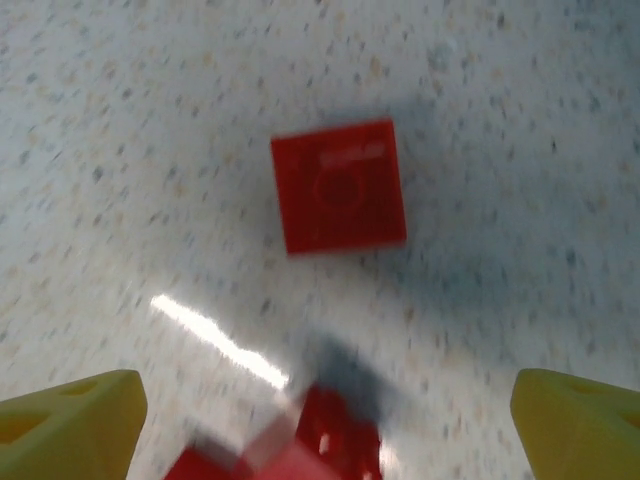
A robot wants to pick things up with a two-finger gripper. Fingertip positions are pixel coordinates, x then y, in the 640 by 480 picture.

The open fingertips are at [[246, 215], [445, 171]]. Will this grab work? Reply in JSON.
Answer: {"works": true}

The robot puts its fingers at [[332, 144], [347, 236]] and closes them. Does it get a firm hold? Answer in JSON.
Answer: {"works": false, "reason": "too_narrow"}

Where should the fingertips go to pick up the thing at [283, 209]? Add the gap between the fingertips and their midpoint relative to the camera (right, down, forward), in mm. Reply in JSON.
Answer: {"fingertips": [[252, 204], [436, 176]], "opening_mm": 56, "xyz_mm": [6, -16, 119]}

